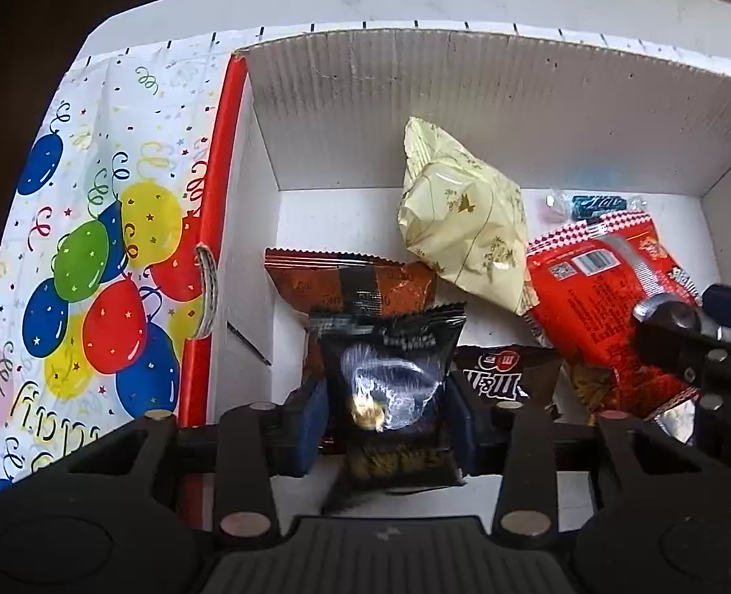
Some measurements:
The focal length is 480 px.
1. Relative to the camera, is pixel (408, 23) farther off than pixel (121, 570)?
yep
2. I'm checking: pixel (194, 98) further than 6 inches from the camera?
yep
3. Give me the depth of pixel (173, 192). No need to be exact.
around 11 inches
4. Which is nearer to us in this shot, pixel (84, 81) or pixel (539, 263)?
pixel (539, 263)
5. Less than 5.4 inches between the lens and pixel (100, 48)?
nope
